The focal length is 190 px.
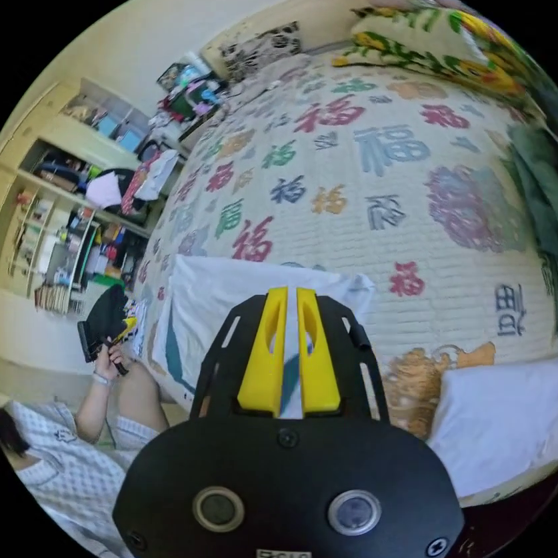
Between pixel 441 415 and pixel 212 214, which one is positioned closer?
pixel 441 415

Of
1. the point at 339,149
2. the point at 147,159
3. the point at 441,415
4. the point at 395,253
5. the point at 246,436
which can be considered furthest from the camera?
the point at 147,159

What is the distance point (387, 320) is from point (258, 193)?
0.42 metres

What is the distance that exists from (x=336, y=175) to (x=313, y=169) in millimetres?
68

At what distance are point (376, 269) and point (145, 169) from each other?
2.13 metres

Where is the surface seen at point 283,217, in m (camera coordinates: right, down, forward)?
(0.007, -0.132, 0.392)

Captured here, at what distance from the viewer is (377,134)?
1.088ft

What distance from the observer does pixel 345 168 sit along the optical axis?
34.6 centimetres

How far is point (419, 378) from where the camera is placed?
18.1 centimetres

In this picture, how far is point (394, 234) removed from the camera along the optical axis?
259 mm

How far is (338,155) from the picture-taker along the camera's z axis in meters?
0.37

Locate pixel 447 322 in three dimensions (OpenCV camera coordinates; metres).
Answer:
(0.226, 0.054, 0.184)

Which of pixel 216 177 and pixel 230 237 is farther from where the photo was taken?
pixel 216 177

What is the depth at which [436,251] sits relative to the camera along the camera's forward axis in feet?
0.71

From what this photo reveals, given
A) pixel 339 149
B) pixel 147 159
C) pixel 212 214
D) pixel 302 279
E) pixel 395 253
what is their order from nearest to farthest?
1. pixel 395 253
2. pixel 302 279
3. pixel 339 149
4. pixel 212 214
5. pixel 147 159

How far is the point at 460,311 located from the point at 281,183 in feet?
1.46

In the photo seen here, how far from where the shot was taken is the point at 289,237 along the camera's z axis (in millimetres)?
367

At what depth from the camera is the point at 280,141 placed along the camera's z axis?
1.670 ft

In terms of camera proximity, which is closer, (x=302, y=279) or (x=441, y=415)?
(x=441, y=415)

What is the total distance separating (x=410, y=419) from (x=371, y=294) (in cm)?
19.2

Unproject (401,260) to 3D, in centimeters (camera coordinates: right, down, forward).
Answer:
(18.2, -3.1, 24.3)

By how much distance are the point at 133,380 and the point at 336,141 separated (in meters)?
1.04

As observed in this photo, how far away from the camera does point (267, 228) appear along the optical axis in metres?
0.41
